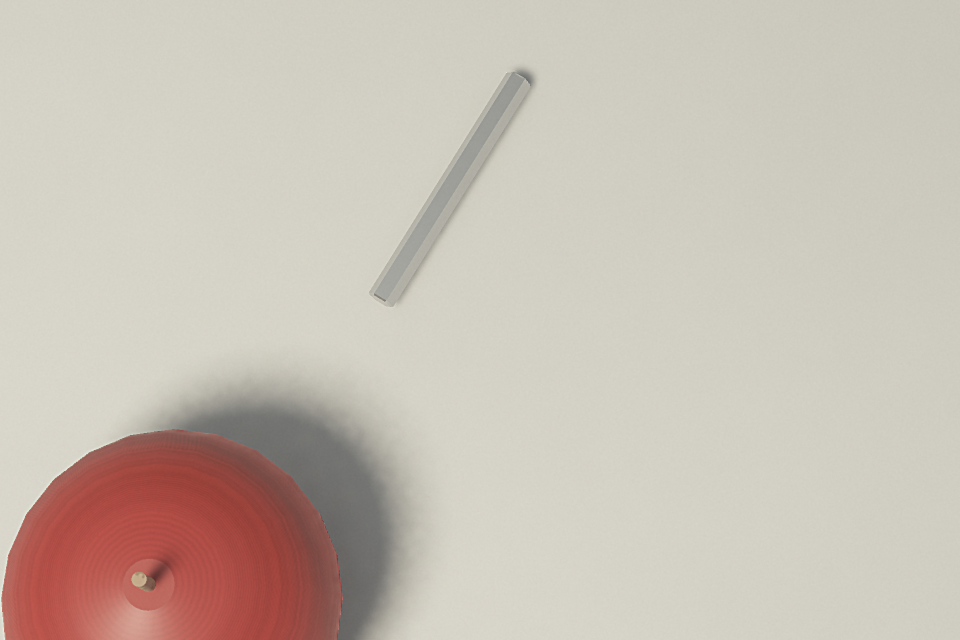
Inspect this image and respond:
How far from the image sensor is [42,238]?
463mm

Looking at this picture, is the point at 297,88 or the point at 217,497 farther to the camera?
the point at 297,88

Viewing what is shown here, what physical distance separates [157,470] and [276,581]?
29 millimetres

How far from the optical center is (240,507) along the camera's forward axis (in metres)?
0.399

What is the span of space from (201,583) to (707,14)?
16.4cm

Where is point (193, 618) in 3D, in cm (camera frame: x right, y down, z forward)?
(-4.9, 5.1, 39.1)

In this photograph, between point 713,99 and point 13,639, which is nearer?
point 13,639

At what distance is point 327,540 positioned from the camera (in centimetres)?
41.6

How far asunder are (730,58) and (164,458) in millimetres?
147

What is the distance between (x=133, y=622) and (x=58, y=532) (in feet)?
0.072

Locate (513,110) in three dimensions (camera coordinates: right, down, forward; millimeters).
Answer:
(7, -43, 463)

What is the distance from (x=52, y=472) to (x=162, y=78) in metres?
0.084

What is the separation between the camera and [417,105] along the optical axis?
0.467 meters

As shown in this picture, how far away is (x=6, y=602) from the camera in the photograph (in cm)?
40.6

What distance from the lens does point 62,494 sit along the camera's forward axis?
1.326ft

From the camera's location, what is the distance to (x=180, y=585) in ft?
1.283

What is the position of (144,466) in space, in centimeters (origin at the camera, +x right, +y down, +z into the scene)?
(-5.9, 2.6, 40.3)

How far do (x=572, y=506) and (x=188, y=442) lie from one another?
8.2cm

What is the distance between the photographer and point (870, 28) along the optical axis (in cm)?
46.9

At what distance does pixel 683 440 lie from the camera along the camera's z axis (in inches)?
17.80

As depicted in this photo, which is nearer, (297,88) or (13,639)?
(13,639)
